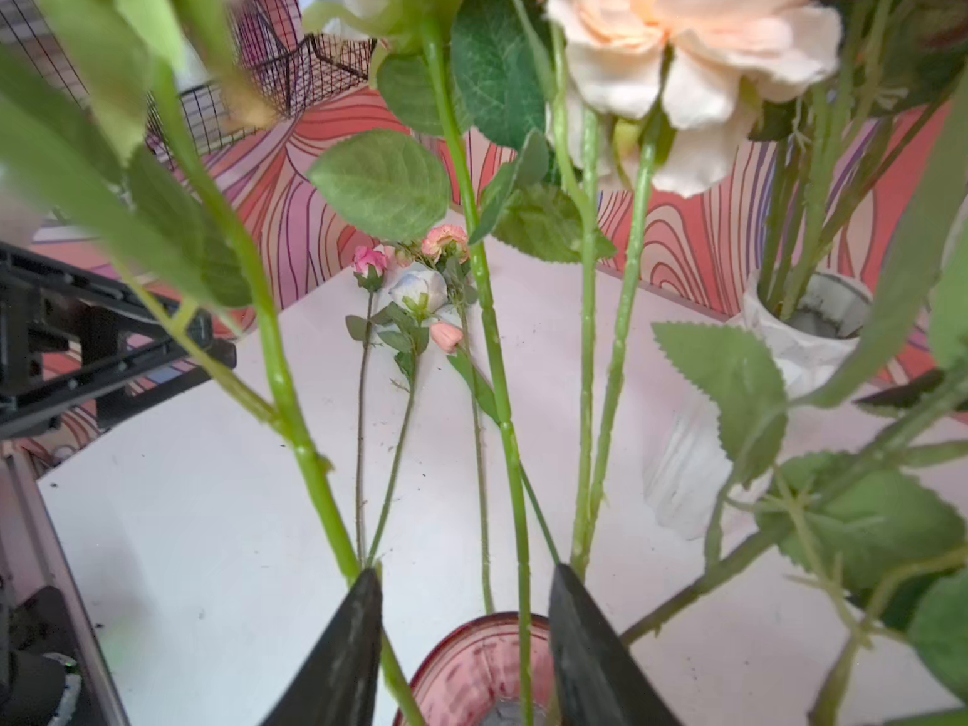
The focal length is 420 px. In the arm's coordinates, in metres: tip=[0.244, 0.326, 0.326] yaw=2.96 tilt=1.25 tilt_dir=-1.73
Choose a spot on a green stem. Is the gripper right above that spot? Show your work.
Green stem: pixel (434, 41)
Going straight down, the gripper lands at: (479, 691)
Offset right in the image ≈ 0.003 m
Offset up in the image ≈ 0.101 m
Image right, in the arm's axes = (cos(yaw), sin(yaw)) = (cos(2.96), sin(2.96)) = (-0.984, 0.181)
Image up, in the arm's axes = (-sin(yaw), cos(yaw)) = (-0.181, -0.984)
Move = offset right · image right + offset up · image up = 0.003 · (-0.984, 0.181) + 0.101 · (-0.181, -0.984) = (-0.021, -0.099) m
Goal = tip + move = (0.244, 0.326) + (-0.021, -0.099) = (0.223, 0.227) m
Distance to move = √((-0.021)² + (-0.099)²) = 0.101 m
Lined up (within 0.02 m)? 0.101 ≥ 0.02, so no
